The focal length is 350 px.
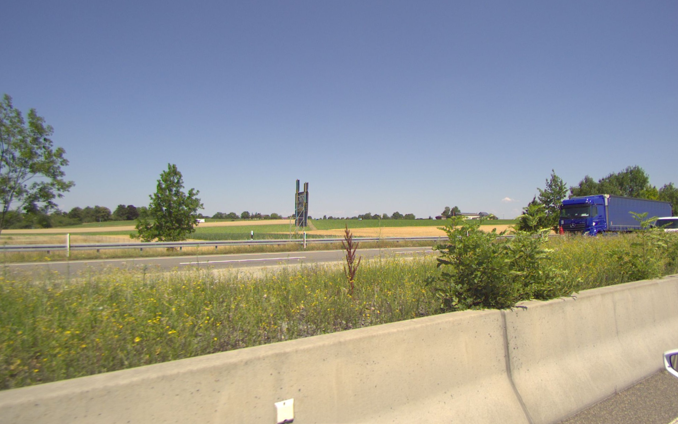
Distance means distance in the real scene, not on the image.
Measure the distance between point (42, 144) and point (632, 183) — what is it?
234 feet

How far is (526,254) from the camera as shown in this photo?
313 cm

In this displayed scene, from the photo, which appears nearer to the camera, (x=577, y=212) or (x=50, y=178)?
(x=50, y=178)

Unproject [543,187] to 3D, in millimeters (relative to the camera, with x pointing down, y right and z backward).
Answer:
(-3074, 26592, -45420)

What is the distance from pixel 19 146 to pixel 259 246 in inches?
522

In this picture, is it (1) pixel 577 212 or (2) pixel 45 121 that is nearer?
(2) pixel 45 121

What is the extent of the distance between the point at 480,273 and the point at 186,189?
916 inches

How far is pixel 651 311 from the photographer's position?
3.93 metres

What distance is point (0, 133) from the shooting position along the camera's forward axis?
20.0 m

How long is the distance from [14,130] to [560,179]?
5096 cm

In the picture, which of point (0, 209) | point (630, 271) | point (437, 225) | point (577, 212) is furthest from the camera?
point (577, 212)

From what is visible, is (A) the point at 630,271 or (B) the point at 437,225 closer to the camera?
(B) the point at 437,225

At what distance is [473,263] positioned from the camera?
2.79 meters

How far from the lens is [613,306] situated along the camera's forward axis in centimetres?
355

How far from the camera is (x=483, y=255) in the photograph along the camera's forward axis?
2735mm

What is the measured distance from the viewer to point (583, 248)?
19.4 feet

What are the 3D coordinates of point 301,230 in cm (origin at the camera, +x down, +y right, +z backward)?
(131, -280, -2588)

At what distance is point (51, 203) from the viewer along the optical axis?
20199 mm

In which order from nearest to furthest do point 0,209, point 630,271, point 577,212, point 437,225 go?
point 437,225 → point 630,271 → point 0,209 → point 577,212

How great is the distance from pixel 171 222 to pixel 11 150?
9344 mm

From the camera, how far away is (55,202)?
20511mm

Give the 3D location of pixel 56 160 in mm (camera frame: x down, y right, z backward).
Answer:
(-2931, -16775, -20868)

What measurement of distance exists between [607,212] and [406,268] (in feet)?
107
